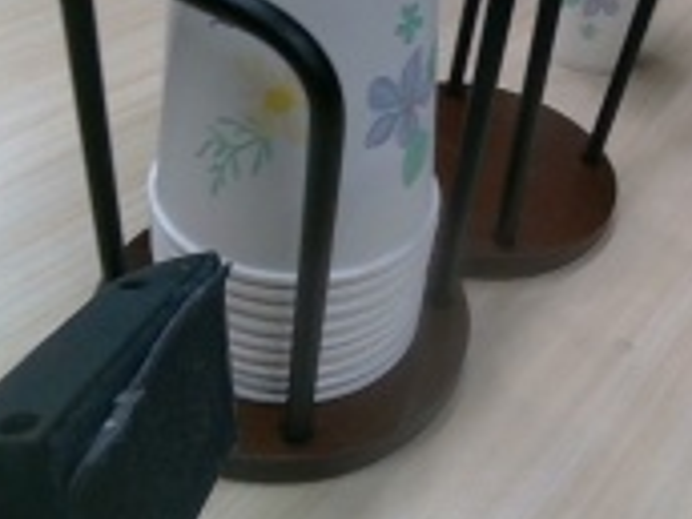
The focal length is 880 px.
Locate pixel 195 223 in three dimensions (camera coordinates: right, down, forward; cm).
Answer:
(-3.2, -0.8, 20.2)

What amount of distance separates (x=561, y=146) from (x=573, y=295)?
0.073m

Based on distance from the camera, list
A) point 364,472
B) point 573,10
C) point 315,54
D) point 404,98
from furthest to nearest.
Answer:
point 573,10 → point 364,472 → point 404,98 → point 315,54

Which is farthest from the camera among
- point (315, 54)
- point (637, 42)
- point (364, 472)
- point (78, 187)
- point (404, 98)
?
point (78, 187)

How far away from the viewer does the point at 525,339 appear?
0.269 metres

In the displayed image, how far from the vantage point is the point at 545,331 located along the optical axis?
0.894ft

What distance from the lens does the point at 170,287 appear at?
9.0cm

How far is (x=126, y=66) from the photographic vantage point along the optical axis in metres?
0.369

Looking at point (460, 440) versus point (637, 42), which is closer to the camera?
point (460, 440)

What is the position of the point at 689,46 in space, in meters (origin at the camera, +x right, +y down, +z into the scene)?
(0.178, -0.111, 0.429)

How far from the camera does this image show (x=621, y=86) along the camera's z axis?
30.0 centimetres

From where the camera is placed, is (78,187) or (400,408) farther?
(78,187)

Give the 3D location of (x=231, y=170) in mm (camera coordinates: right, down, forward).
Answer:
(-23, -19, 189)

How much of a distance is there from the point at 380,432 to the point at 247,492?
36 mm

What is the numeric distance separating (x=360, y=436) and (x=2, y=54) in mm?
237

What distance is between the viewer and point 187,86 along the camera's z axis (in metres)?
0.186

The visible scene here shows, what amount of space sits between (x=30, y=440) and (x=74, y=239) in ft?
0.772

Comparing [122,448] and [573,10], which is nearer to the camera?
[122,448]

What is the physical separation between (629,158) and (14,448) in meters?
0.321

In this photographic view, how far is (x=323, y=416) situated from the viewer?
0.229 metres

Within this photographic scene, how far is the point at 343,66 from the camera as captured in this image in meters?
0.173

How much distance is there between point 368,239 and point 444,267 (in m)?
0.055

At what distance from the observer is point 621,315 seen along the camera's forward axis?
0.918 feet
